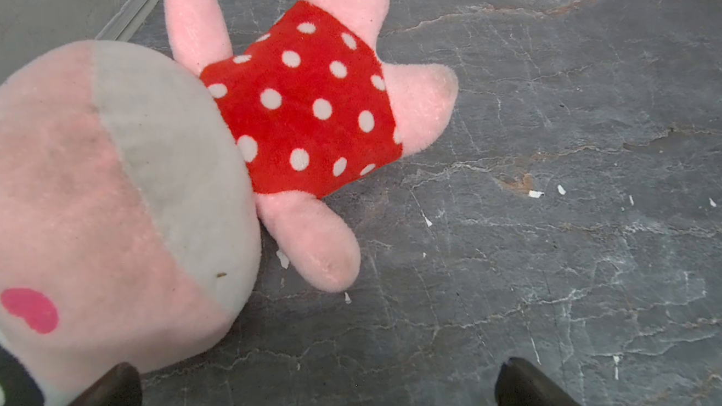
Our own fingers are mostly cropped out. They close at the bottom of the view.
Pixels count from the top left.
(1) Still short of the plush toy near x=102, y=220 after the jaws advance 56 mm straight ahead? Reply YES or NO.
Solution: NO.
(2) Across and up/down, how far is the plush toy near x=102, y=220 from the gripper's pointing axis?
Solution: Left by 61 mm, then up by 32 mm.
